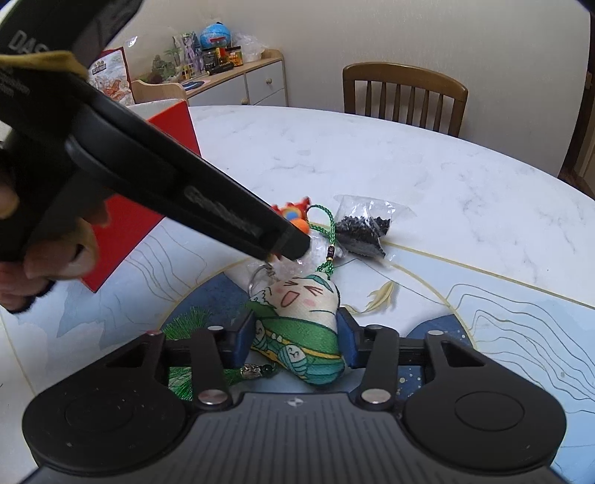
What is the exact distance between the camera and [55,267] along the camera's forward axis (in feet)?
0.29

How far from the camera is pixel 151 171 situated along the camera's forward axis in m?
0.07

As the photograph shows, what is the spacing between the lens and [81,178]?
0.260 feet

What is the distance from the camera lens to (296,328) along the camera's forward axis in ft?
0.42

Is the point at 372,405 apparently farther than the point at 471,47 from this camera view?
No

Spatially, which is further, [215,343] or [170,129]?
[170,129]

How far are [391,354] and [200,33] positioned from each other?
1.34 m

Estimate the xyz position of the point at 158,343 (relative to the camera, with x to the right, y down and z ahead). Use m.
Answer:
(-0.044, 0.030, 0.078)

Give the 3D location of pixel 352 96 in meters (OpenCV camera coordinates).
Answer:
(0.210, -0.550, 0.886)

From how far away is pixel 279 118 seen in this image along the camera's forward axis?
0.47 m

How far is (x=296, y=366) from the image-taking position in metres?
0.12

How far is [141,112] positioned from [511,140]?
120.4cm

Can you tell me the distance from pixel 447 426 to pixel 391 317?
0.501 ft

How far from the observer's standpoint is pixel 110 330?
0.19m

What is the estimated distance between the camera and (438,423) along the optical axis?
0.04m

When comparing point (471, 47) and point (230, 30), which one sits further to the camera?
point (230, 30)
